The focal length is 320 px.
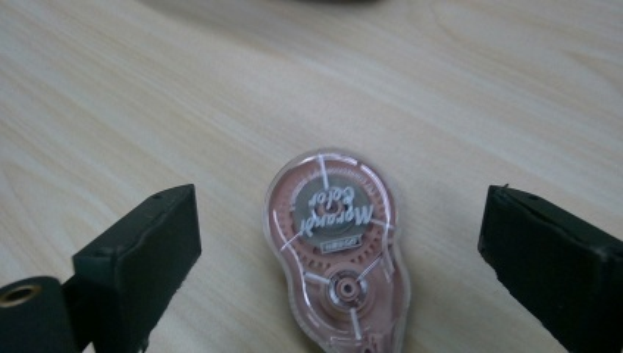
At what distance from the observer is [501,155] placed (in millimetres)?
136

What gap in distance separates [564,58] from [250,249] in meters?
0.172

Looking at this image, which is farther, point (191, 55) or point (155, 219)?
point (191, 55)

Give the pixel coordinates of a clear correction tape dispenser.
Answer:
(335, 244)

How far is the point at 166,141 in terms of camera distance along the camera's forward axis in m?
0.151

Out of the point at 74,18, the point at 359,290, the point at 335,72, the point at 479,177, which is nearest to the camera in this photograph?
the point at 359,290

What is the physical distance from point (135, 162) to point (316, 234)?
0.094 meters

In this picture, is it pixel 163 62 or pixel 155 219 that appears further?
pixel 163 62

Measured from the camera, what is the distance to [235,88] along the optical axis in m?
0.160

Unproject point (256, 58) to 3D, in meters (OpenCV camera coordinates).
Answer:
(-0.028, -0.062, 0.166)

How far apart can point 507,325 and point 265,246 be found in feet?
0.305

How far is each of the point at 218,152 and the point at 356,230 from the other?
7.3 cm

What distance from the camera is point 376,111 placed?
0.149 meters

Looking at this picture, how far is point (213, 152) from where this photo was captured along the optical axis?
147mm

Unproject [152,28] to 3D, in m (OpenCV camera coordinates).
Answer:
(-0.090, -0.085, 0.181)

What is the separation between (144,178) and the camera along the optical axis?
0.144 m

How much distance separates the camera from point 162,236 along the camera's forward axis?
0.074 metres

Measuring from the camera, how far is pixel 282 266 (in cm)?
11.6
